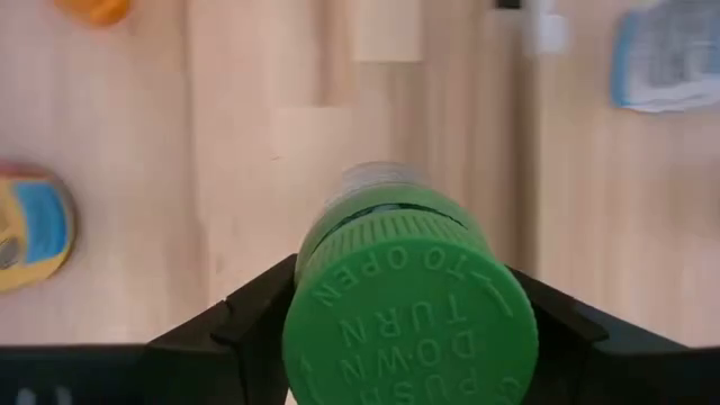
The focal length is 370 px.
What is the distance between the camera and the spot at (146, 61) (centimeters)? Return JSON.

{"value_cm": 20.4}

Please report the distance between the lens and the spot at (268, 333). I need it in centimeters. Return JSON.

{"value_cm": 7.1}

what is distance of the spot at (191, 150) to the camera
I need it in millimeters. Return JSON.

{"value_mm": 209}

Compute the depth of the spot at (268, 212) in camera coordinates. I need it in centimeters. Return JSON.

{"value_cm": 21.4}

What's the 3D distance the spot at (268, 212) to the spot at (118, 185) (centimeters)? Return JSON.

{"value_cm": 8.6}

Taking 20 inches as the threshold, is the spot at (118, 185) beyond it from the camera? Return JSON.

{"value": false}

